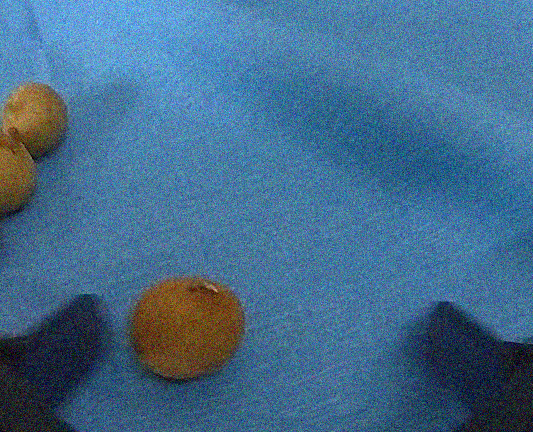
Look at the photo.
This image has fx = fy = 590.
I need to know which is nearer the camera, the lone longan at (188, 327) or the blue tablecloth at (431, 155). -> the lone longan
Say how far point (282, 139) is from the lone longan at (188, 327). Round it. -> Roughly 9 centimetres in a straight line.
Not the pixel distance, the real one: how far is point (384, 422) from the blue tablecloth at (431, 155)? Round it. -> That's roughly 8 centimetres.
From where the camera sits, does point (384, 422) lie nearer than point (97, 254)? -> yes
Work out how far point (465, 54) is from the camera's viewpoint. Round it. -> Roughly 25 centimetres.
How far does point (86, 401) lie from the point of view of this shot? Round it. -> That's 13 centimetres.
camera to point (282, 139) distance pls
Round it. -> Maybe 20 centimetres.
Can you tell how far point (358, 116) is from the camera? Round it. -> Roughly 18 centimetres.
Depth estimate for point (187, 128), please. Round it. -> About 20 centimetres.
